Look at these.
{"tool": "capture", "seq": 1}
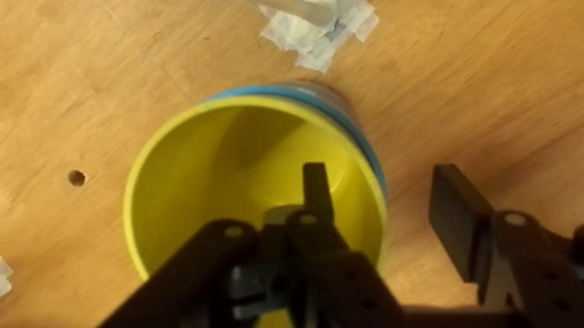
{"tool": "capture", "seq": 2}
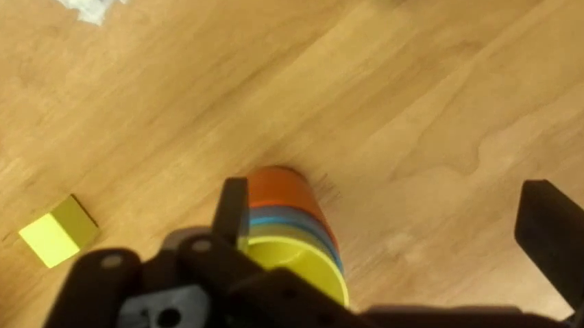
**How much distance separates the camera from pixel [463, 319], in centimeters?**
9.6

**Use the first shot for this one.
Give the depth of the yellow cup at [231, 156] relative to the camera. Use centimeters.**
22.8

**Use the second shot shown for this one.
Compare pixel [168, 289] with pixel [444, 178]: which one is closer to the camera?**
pixel [168, 289]

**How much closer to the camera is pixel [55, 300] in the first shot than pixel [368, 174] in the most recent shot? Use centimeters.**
7.1

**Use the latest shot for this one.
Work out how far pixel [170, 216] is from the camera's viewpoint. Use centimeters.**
37.6

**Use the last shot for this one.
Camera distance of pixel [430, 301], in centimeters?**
40.7

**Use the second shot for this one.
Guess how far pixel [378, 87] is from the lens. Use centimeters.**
34.6

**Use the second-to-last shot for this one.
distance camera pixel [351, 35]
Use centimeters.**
22.4

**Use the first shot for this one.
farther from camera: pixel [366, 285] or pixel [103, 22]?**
pixel [103, 22]

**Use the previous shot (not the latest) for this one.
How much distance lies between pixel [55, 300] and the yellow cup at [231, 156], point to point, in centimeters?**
15.5

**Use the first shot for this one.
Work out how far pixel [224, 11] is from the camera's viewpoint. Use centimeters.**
23.0

